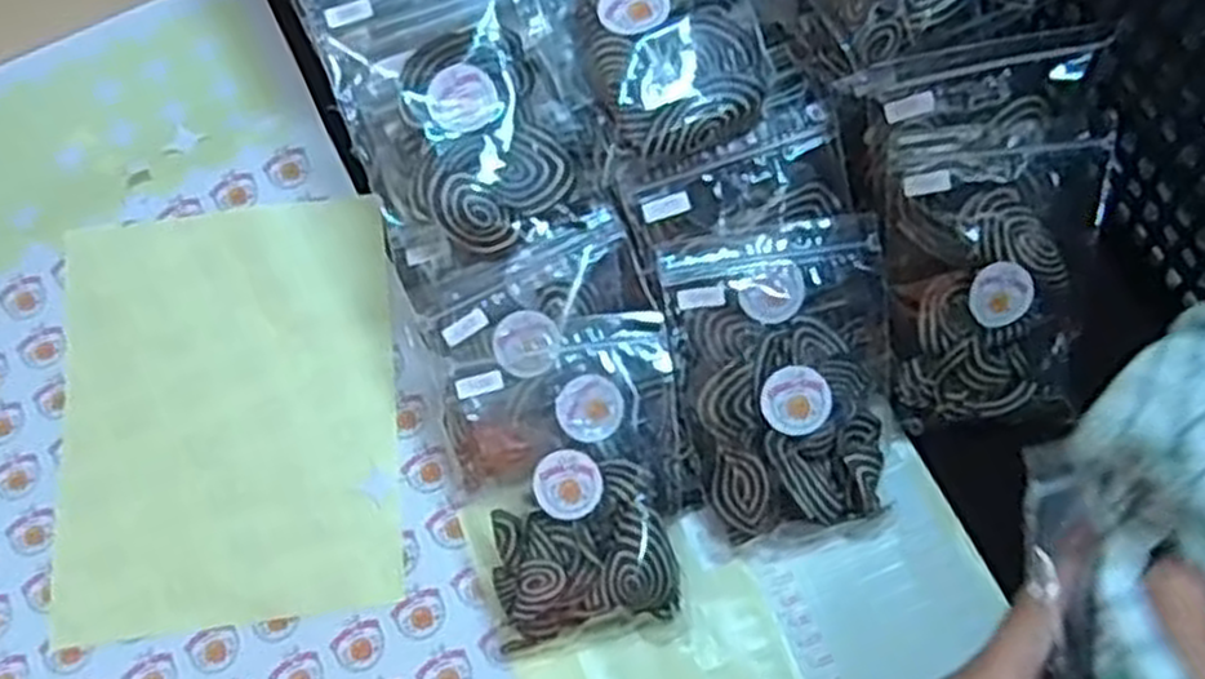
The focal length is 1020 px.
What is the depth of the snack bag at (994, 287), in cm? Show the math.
Edge pixels: (989, 148), (989, 422)
True size: about 12.2 cm
Size in the image = 422 - 148 = 274 px
Distance from the camera = focal length * true size / size in the image = 1020 * 12.2 / 274 = 45.4 cm
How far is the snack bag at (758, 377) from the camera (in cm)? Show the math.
Edge pixels: (773, 224), (771, 529)
True size: about 13.5 cm
Size in the image = sqrt((773 - 771)^2 + (529 - 224)^2) = 305 px
Distance from the camera = focal length * true size / size in the image = 1020 * 13.5 / 305 = 45.1 cm
